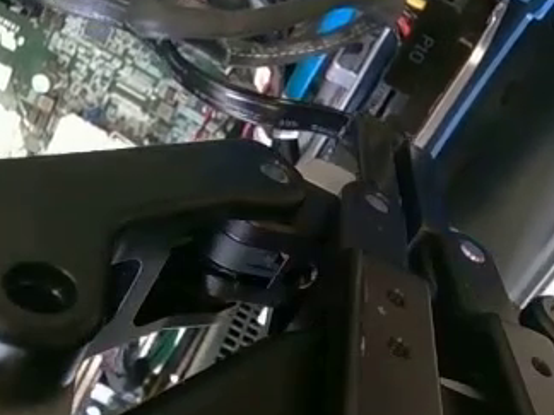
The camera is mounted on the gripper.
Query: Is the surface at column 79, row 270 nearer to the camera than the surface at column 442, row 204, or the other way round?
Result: the surface at column 79, row 270
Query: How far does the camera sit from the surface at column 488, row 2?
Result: around 157 millimeters
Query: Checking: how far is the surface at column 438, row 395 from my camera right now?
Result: around 79 millimeters
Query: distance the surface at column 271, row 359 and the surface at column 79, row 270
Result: around 25 millimeters
